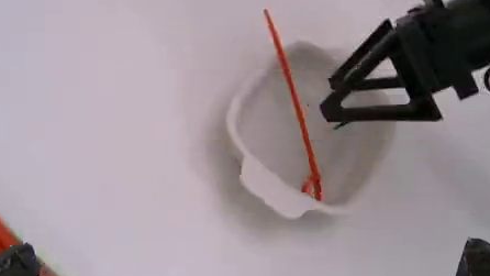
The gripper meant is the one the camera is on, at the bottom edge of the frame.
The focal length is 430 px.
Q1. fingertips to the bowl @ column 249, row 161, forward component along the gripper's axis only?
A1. 21.4 centimetres along the approach axis.

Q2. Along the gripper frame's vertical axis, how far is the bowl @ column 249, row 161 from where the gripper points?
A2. Move 11.2 centimetres down.

